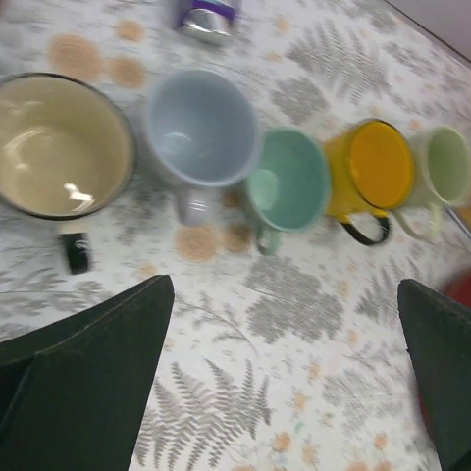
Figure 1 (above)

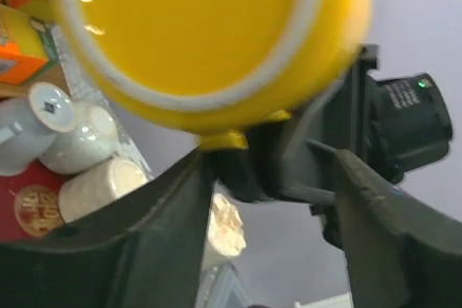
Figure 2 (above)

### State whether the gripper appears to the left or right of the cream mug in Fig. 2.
Right.

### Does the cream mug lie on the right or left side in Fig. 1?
Right.

